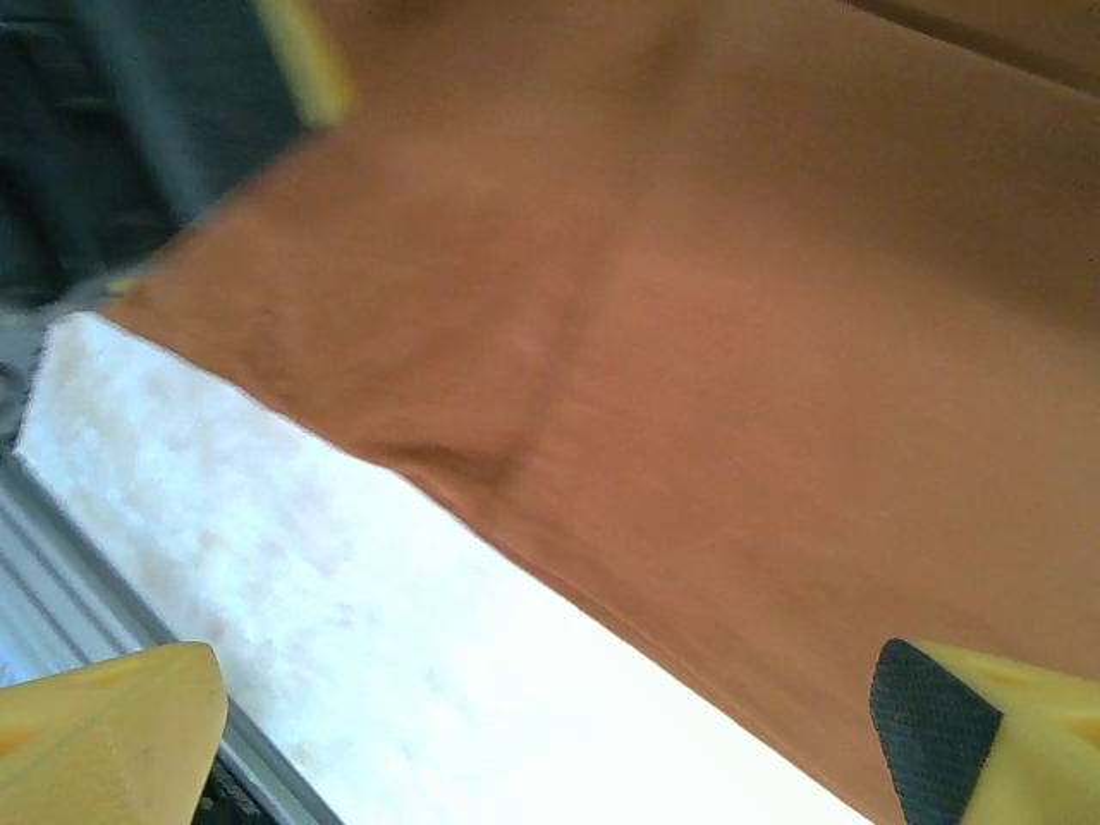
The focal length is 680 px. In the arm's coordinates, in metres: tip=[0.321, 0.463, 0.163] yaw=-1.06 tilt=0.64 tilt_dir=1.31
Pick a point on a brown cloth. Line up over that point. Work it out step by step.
Brown cloth: pixel (708, 293)
Where the gripper would land: (751, 524)
Offset right in the image ~ -0.013 m
Offset up in the image ~ 0.073 m
Image right, in the arm's axes = (cos(yaw), sin(yaw)) = (cos(-1.06), sin(-1.06)) = (0.489, -0.872)
Image up, in the arm's axes = (-sin(yaw), cos(yaw)) = (0.872, 0.489)
Move = offset right * image right + offset up * image up = -0.013 * (0.489, -0.872) + 0.073 * (0.872, 0.489) = (0.057, 0.047) m
New position = tip + move = (0.321, 0.463) + (0.057, 0.047) = (0.378, 0.510) m
Length of the move = sqrt(0.057**2 + 0.047**2) = 0.074 m
Lined up before moving (within 0.02 m)? 0.074 >= 0.02, so no
